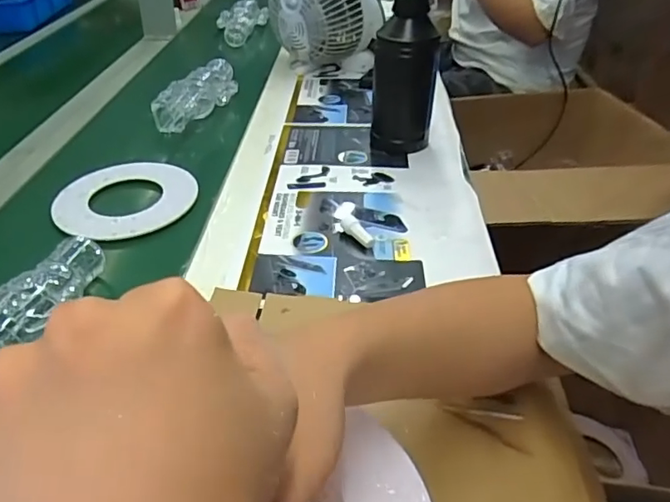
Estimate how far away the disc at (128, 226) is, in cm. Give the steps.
Endpoints: (51, 220), (198, 183)
Actual span ≈ 21.1 cm
Span in pixels = √((198 - 51)² + (220 - 183)²) = 152 px
Focal length ≈ 550 px
Distance from the camera = focal length × actual span / span in pixels = 550 × 21.1 / 152 = 76.3 cm
